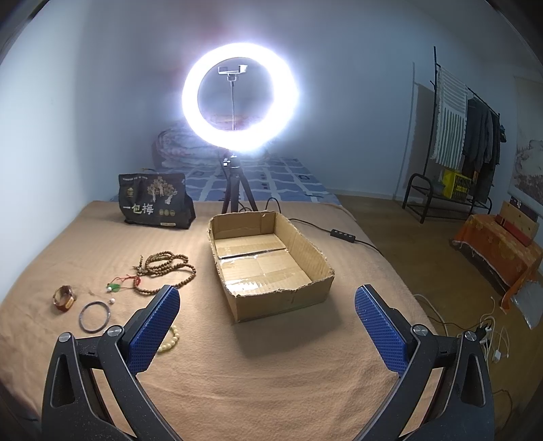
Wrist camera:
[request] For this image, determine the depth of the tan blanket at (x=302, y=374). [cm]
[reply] 22.1 cm
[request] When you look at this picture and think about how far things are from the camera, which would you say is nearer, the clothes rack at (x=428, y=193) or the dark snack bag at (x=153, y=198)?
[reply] the dark snack bag
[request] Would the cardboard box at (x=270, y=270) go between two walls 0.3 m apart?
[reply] yep
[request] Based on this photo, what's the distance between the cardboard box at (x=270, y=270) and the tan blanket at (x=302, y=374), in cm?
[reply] 21.7 cm
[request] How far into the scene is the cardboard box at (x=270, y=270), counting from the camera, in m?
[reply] 0.405 m
